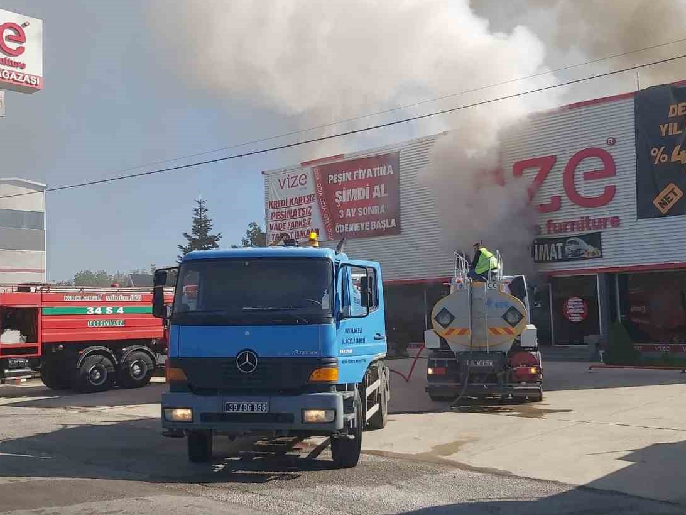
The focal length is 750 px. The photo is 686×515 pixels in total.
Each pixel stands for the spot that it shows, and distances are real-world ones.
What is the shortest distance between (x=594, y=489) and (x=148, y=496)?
4254 millimetres

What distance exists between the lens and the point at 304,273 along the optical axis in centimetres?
802

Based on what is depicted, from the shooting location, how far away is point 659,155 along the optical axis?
1984 centimetres

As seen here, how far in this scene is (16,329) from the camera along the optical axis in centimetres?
1650

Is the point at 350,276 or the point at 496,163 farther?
the point at 496,163

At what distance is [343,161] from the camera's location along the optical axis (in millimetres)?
27112

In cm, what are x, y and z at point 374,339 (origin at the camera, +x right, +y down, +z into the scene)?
(40, 105, 953)

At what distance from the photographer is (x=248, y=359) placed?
7.65 m

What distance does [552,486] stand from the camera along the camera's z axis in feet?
24.3

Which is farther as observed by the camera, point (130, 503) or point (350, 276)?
point (350, 276)

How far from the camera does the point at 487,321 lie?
12.9 m

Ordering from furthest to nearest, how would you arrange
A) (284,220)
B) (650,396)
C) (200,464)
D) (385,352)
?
1. (284,220)
2. (650,396)
3. (385,352)
4. (200,464)

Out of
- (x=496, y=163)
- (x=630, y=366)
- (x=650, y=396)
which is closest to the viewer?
(x=650, y=396)

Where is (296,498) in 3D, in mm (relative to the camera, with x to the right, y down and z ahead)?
(-428, 2232, 6881)

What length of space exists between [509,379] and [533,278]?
9.86 meters

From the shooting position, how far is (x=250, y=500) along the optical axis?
6.83m

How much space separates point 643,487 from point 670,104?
14.8 metres

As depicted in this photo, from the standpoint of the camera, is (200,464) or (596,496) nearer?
(596,496)

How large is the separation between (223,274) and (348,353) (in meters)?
1.61

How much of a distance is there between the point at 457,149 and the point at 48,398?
13740mm

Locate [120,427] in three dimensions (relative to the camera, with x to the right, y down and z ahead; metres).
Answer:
(-3.51, 2.68, 11.64)

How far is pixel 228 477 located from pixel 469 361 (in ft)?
20.0

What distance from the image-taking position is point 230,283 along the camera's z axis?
800 centimetres
